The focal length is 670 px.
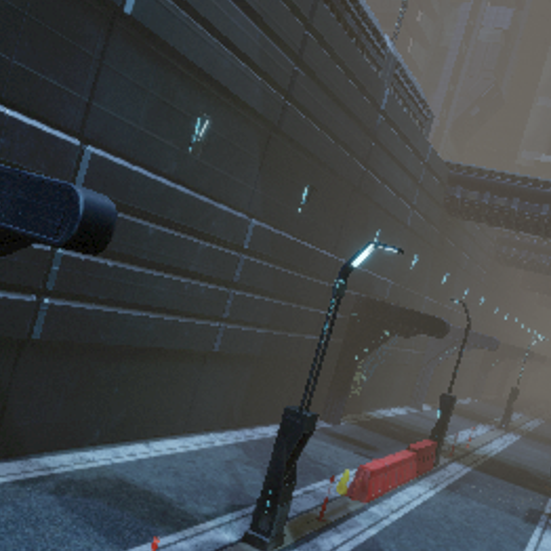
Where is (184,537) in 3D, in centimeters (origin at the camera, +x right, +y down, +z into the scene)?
(-149, 441, 1119)

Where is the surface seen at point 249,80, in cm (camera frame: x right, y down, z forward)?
(-54, -446, 1600)

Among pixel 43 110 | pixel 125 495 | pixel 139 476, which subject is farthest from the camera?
pixel 139 476

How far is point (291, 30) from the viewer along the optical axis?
1699 centimetres

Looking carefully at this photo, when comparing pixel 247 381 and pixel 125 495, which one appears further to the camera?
pixel 247 381

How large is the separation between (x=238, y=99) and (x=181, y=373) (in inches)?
265

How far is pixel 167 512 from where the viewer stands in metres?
12.1

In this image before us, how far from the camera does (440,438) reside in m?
21.9

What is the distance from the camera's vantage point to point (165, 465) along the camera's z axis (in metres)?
14.7

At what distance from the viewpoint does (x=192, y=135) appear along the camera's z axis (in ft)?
49.4

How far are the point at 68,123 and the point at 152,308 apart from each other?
4.52 m

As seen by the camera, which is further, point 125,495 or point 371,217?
point 371,217

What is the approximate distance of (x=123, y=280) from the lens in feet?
45.7

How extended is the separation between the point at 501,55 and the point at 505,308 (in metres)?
27.5

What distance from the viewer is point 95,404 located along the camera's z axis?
1445 centimetres

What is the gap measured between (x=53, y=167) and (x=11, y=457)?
5456 mm

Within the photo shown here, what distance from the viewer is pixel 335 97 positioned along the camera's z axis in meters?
19.9

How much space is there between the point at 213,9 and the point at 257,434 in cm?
1171

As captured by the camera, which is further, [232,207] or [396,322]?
[396,322]

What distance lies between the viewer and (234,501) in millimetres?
13588

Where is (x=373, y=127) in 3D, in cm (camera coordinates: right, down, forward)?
(336, -490, 2264)

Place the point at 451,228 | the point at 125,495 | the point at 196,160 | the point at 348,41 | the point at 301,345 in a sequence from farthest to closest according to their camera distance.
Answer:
1. the point at 451,228
2. the point at 301,345
3. the point at 348,41
4. the point at 196,160
5. the point at 125,495

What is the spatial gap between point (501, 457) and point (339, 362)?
9.10 metres
